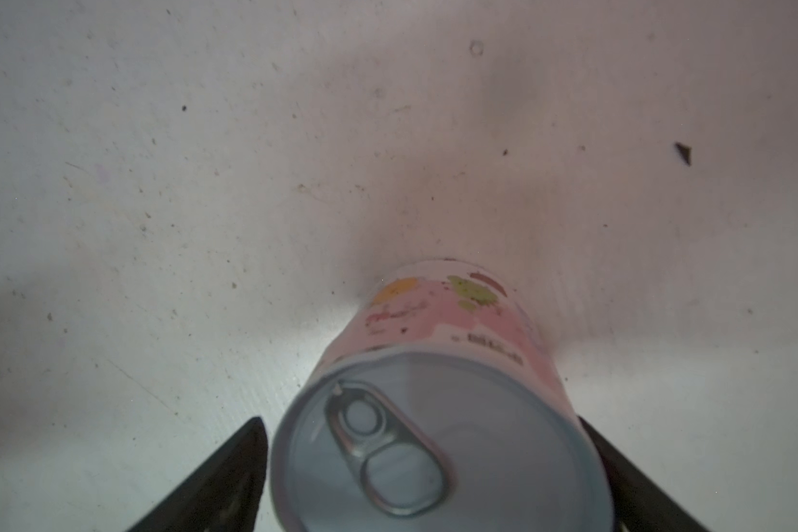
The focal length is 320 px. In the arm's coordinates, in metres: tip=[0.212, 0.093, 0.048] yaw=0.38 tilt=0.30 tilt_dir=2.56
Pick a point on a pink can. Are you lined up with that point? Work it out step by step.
Pink can: at (432, 440)
Where the gripper would land: (404, 434)
Offset right in the image ~ 0.010 m
Offset up in the image ~ 0.019 m
Image right, in the arm's axes = (cos(yaw), sin(yaw)) = (cos(0.38), sin(0.38)) = (0.929, 0.371)
Image up, in the arm's axes = (-sin(yaw), cos(yaw)) = (-0.371, 0.929)
Move = offset right * image right + offset up * image up = 0.010 * (0.929, 0.371) + 0.019 * (-0.371, 0.929) = (0.002, 0.021) m
Goal = tip + move = (0.212, 0.093) + (0.002, 0.021) = (0.214, 0.114) m
Distance to move = sqrt(0.002**2 + 0.021**2) = 0.021 m
Lined up (within 0.02 m)? 0.021 >= 0.02, so no
